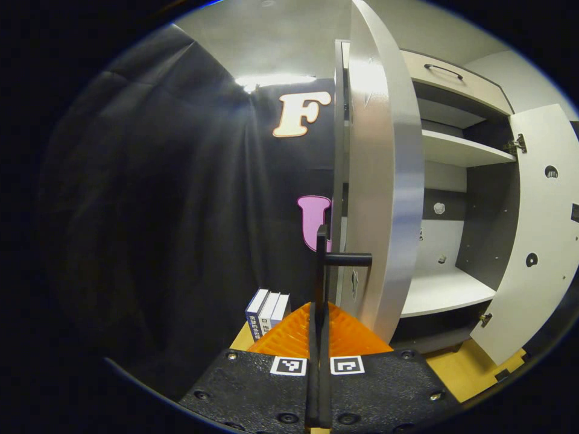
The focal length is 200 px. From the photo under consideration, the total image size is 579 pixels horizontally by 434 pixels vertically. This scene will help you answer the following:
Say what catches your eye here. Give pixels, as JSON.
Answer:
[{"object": "black handle", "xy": [322, 265]}]

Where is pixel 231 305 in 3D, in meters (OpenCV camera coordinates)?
(-0.241, 0.387, 0.663)

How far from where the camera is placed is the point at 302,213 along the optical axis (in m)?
0.615

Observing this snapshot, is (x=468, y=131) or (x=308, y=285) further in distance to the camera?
(x=308, y=285)

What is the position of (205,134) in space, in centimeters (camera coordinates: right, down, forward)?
(-33.2, -35.2, 62.4)

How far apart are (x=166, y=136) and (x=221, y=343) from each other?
3.146ft

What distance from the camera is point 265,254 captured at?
678mm

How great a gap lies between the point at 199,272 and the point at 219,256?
106 mm

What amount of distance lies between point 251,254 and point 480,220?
27.24 inches

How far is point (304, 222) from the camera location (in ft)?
2.012

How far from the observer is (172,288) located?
1.933 feet

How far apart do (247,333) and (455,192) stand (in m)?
0.594

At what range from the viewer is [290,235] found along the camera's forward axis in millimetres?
638

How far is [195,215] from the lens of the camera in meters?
0.626

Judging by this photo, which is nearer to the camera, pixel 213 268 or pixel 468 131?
pixel 468 131

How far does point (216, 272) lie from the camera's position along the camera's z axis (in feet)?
2.126

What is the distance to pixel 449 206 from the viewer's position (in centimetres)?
29.9
